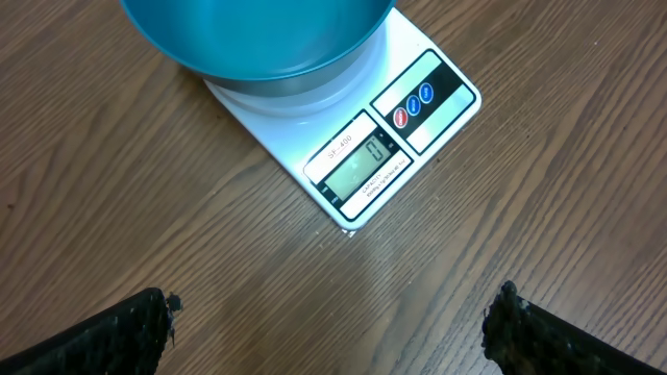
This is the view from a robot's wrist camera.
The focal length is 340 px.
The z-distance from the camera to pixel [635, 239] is 262 millimetres.
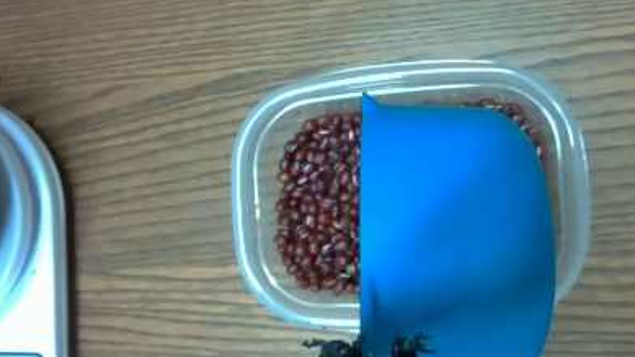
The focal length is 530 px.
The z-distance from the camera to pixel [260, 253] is 256 millimetres.
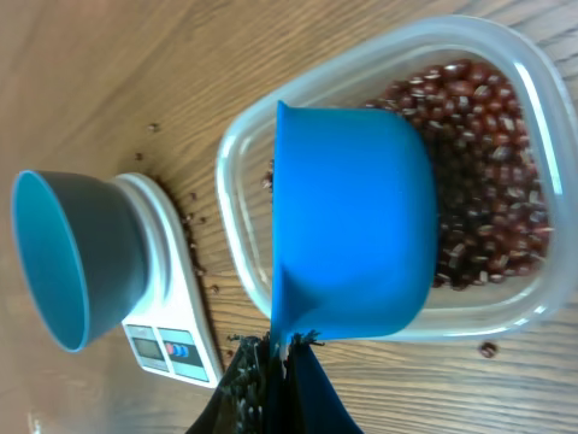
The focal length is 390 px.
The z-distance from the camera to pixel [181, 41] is 329 millimetres.
